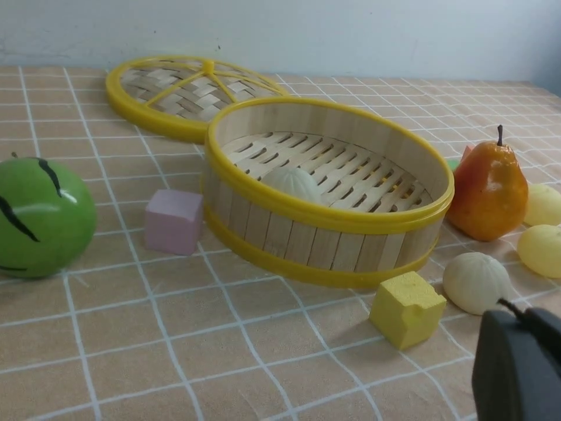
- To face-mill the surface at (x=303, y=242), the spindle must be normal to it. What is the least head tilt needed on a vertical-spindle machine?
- 88°
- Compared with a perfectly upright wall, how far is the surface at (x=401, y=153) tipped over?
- 1°
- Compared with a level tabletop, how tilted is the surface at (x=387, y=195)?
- 3°
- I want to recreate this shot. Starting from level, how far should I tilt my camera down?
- 32°
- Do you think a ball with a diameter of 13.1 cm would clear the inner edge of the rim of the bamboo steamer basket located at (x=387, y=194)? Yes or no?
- yes
